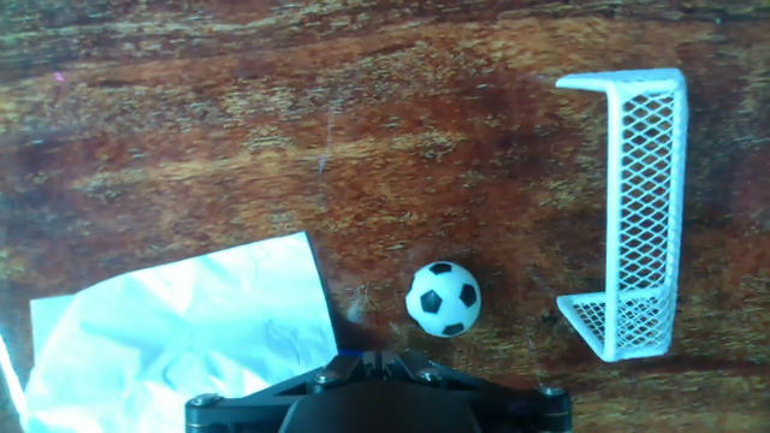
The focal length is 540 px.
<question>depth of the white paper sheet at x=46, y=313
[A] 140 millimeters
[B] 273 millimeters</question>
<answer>B</answer>
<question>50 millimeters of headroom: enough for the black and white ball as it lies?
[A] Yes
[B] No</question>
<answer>A</answer>
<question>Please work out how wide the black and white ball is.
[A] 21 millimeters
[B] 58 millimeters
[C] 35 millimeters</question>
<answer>C</answer>
